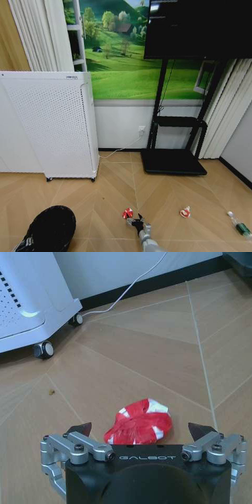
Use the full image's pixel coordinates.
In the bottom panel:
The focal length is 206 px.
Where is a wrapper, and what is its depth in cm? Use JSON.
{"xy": [140, 421], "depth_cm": 25.5}
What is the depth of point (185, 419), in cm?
27.9
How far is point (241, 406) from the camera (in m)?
0.268
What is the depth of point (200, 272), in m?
0.896
